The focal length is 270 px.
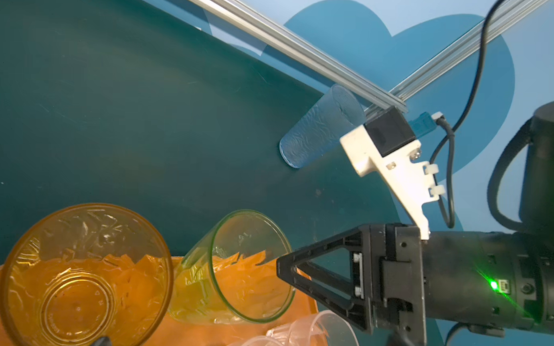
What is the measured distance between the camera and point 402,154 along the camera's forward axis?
190 mm

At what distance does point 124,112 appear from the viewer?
1.105ft

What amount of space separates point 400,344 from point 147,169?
1.044ft

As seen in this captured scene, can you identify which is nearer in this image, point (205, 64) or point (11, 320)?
point (11, 320)

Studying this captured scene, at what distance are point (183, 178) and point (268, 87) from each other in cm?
30.8

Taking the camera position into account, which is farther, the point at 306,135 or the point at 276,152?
the point at 276,152

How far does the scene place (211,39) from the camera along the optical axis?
524 millimetres

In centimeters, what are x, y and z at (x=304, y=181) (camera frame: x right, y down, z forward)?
(4.9, 1.8, 52.7)

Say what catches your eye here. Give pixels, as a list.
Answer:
- tall amber tumbler (85,280)

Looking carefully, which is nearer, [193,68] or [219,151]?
[219,151]

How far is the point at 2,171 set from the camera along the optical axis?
22.8cm

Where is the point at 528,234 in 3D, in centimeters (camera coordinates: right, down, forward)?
(14.7, 3.4, 17.4)

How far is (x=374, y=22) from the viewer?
2.029 ft

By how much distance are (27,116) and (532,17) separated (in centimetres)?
89.7

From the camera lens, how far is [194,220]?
1.110 feet

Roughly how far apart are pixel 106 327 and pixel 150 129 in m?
0.228

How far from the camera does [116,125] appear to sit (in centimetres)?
32.2

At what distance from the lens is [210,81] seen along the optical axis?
1.547 feet
